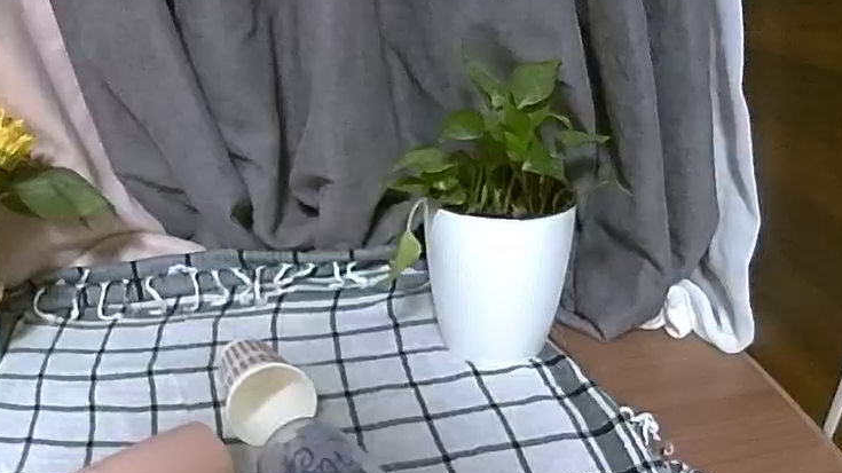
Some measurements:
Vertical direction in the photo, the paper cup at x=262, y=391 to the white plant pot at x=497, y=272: up.
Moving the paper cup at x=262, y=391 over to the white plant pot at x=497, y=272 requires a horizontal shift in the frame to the right.
